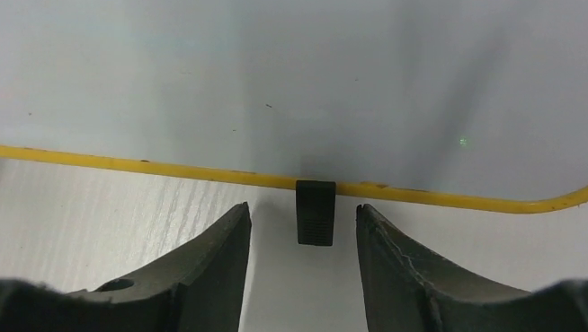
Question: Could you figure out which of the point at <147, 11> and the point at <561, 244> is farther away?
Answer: the point at <561, 244>

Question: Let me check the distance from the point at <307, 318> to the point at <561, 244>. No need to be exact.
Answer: about 0.11 meters

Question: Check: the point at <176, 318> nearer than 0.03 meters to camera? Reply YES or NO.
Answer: NO

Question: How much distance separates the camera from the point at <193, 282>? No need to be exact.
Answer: about 0.08 meters

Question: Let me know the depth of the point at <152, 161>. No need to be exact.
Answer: about 0.14 meters

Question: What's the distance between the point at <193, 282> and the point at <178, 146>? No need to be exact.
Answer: about 0.06 meters

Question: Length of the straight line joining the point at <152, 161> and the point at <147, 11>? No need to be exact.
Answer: about 0.06 meters

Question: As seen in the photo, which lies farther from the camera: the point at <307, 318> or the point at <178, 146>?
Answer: the point at <307, 318>

